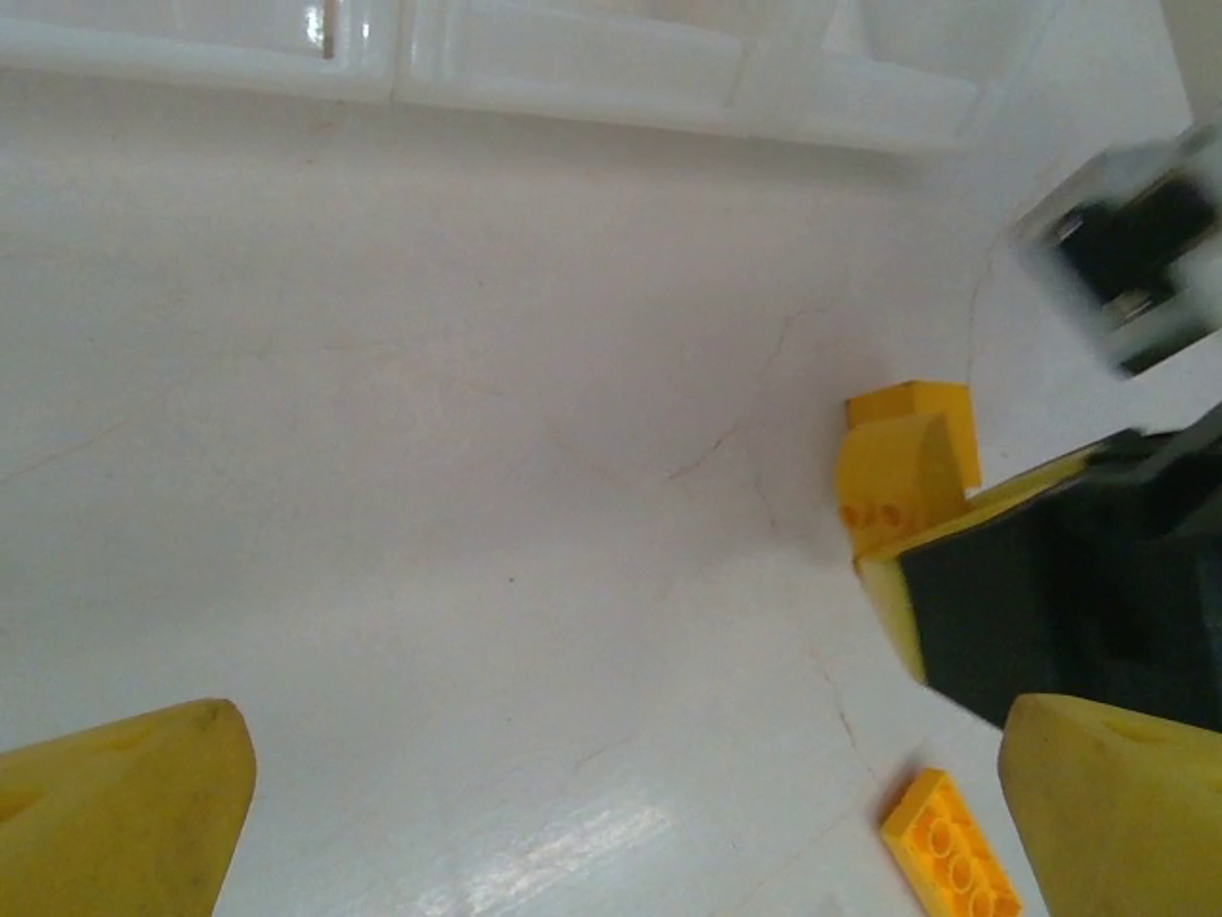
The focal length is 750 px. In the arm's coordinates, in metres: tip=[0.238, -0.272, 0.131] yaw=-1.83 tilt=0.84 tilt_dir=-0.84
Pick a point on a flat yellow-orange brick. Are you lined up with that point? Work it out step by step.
Flat yellow-orange brick: at (951, 851)
Spot straight below the gripper: (388, 683)
Gap right in the picture ~ 0.197 m
Gap up in the picture ~ -0.066 m
Picture right, in the arm's axes = (cos(yaw), sin(yaw)) = (cos(-1.83), sin(-1.83)) = (-0.256, -0.967)
Picture up, in the arm's axes = (-sin(yaw), cos(yaw)) = (0.967, -0.256)
Move = gap right * picture right + gap up * picture up = 0.197 * (-0.256, -0.967) + (-0.066) * (0.967, -0.256) = (-0.114, -0.174) m
New position = tip + move = (0.238, -0.272) + (-0.114, -0.174) = (0.124, -0.446) m
Distance to move = sqrt((-0.114)**2 + (-0.174)**2) = 0.208 m
Lined up (within 0.02 m)? 0.208 >= 0.02, so no
